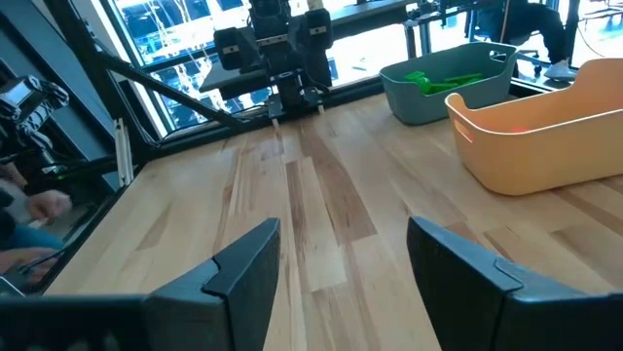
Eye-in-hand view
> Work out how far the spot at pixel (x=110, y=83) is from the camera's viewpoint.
About 636mm.
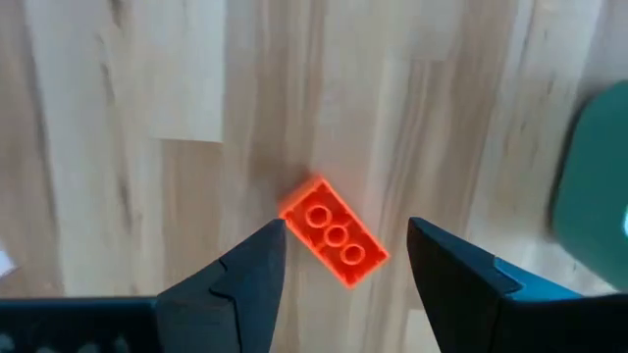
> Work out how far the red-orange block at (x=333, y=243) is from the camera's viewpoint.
About 177mm.
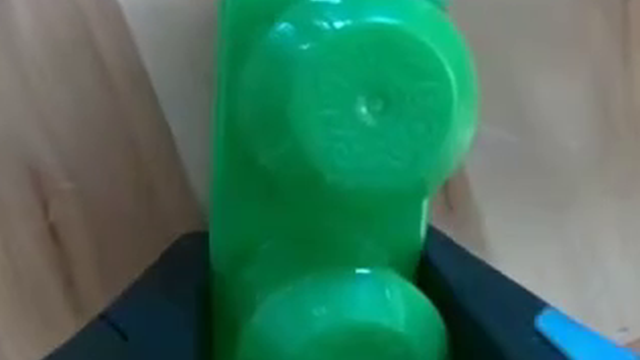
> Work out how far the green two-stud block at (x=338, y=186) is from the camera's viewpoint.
About 82mm.
